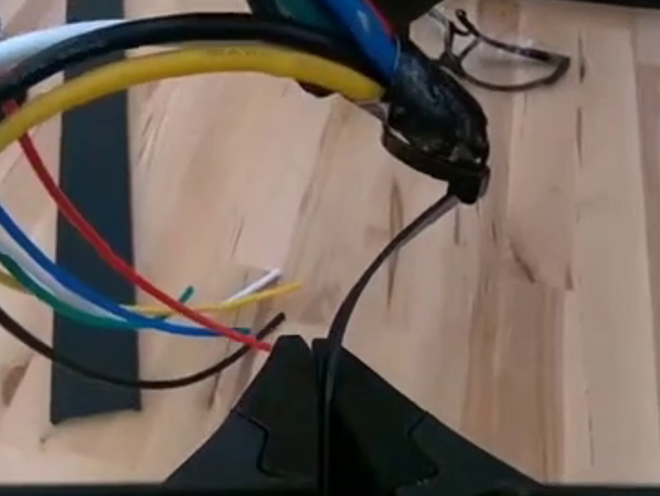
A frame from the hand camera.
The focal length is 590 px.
Is the spot at pixel (514, 24) nearer than 30 centimeters to the camera or not? nope
Can you estimate how far the spot at pixel (514, 24) is from the spot at pixel (628, 495)? [cm] 53.6 centimeters
Which of the spot at pixel (628, 495) and the spot at pixel (70, 330) is at the front, depth-wise? the spot at pixel (628, 495)
What's the camera's distance to the spot at pixel (220, 178)? [cm] 41.9 centimeters
Estimate depth: the spot at pixel (567, 68). [cm] 48.8 centimeters
Let me check the distance from the spot at pixel (578, 35) to the spot at pixel (70, 330). [cm] 45.3 centimeters
